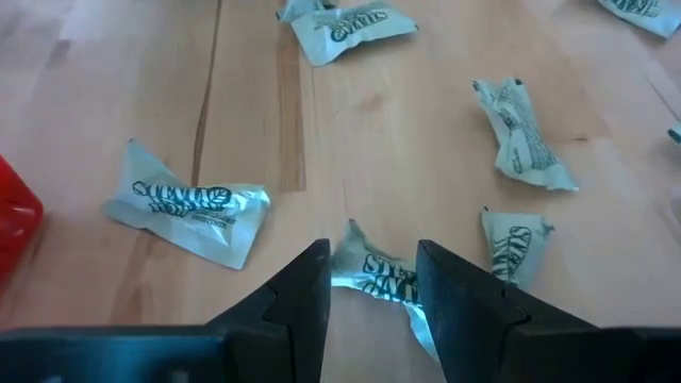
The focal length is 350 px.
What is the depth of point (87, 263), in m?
0.121
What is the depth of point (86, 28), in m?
0.192
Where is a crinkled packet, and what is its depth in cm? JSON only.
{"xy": [206, 218], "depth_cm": 12.4}
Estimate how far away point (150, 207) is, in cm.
12.4
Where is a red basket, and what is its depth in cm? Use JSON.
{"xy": [19, 202], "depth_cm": 11.7}
